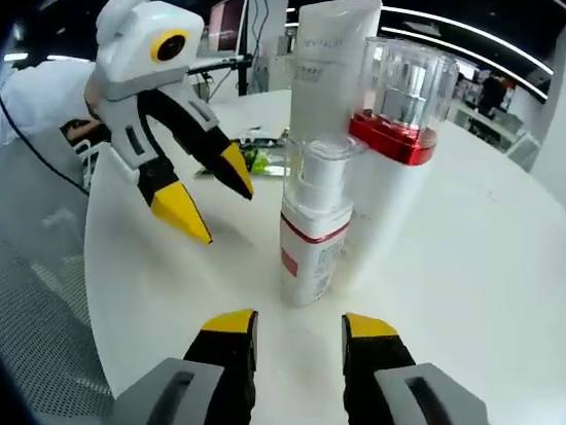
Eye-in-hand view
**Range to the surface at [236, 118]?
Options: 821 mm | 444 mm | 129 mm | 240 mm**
444 mm

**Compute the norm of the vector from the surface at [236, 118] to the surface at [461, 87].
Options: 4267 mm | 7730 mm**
4267 mm

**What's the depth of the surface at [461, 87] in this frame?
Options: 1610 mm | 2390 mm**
2390 mm

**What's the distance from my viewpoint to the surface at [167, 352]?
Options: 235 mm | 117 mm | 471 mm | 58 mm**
117 mm

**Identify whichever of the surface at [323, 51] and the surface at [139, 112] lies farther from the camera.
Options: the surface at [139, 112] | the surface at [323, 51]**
the surface at [139, 112]

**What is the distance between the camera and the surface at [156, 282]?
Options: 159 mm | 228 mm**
159 mm

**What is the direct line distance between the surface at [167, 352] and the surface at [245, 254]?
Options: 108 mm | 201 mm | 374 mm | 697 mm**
108 mm

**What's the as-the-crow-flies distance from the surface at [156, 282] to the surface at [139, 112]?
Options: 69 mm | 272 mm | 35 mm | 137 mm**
137 mm

